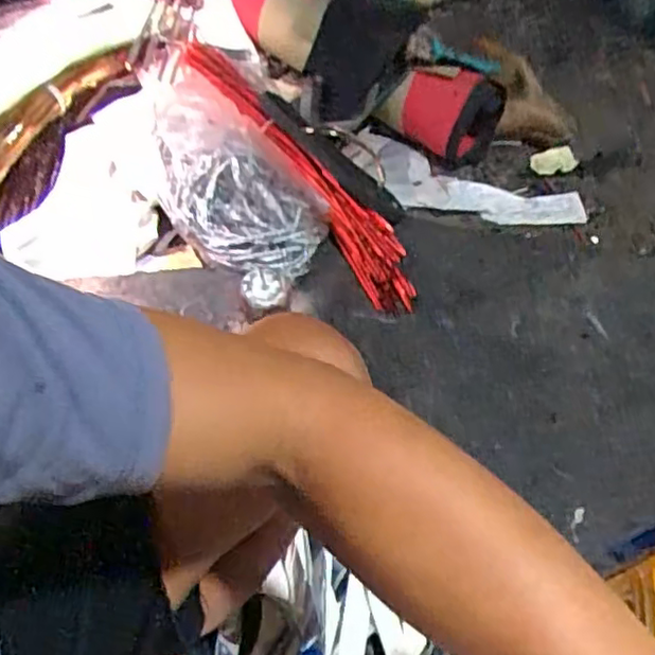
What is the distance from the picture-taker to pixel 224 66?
1118 mm

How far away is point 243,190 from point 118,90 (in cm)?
34.3

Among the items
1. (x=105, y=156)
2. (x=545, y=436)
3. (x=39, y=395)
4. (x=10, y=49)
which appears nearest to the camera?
(x=39, y=395)

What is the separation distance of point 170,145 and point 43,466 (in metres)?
0.778

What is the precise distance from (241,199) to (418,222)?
27.7 centimetres

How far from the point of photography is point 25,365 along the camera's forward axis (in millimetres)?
234

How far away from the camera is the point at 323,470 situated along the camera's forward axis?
0.935ft

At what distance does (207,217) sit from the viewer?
90.2 cm

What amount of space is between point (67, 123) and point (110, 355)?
86.7cm

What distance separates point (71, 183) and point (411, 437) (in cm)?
83.7

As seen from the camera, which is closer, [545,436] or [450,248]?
[545,436]

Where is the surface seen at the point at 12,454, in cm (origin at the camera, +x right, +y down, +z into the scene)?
(-11.0, 4.4, 24.0)

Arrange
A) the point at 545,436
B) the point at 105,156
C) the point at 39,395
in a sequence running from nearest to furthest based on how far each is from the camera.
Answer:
the point at 39,395, the point at 545,436, the point at 105,156

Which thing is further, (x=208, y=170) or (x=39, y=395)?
(x=208, y=170)

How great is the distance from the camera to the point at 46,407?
9.40 inches

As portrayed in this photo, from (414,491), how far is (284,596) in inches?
17.56

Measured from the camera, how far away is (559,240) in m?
1.035

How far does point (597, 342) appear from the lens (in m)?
0.902

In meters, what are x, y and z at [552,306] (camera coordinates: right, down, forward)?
(0.301, -0.028, 0.920)

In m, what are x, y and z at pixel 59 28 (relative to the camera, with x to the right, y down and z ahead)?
(-0.419, -0.468, 1.075)

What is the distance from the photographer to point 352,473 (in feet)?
0.925

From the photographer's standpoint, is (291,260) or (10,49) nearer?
(291,260)

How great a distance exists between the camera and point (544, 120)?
1090mm
